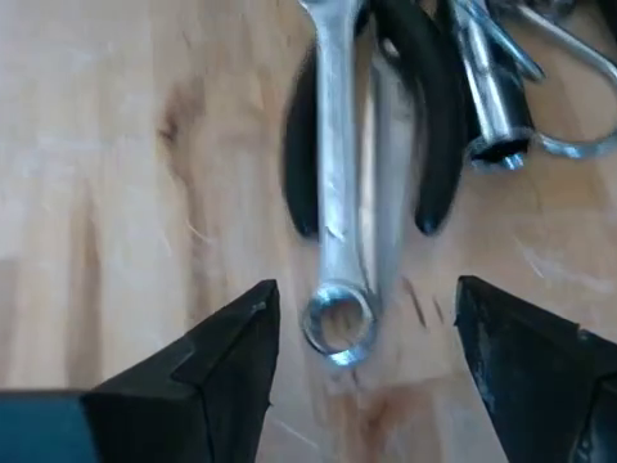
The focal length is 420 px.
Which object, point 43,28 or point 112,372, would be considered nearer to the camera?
point 112,372

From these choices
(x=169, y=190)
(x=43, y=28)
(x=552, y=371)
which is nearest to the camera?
(x=552, y=371)

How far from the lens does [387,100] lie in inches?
5.21

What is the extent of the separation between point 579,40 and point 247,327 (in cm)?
14.8

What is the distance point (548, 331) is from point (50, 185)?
0.15 meters

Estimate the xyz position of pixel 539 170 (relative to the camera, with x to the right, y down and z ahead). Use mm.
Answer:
(72, -19, 127)

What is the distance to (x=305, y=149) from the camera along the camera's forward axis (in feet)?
0.41

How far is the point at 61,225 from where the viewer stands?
0.441 feet

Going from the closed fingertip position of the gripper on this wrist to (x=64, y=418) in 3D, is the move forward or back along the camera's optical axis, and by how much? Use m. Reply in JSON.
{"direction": "back", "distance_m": 0.072}

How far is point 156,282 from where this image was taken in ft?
0.41

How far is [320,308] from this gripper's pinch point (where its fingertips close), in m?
0.01

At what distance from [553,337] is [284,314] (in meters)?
0.07

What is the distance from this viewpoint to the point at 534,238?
12.0 cm

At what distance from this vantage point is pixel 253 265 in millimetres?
124

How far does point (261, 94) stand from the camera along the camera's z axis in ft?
0.48

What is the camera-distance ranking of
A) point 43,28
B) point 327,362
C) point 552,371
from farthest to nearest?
point 43,28
point 327,362
point 552,371

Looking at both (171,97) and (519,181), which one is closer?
(519,181)

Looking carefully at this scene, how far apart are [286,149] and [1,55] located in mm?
123

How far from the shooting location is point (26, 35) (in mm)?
164

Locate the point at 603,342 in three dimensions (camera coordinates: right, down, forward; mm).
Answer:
(49, 19, 67)

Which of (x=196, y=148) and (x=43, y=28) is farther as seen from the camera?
(x=43, y=28)

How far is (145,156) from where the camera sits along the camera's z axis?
5.54 inches

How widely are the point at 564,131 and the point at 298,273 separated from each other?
0.318ft

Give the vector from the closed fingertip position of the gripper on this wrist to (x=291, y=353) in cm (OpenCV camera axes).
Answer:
(-2.0, 1.6, 0.6)

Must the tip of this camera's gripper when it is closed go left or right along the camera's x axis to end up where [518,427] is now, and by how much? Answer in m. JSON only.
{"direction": "right", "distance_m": 0.024}

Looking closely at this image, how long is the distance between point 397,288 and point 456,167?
0.04m

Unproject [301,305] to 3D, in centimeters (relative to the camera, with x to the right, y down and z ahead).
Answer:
(-0.2, 2.1, 11.9)
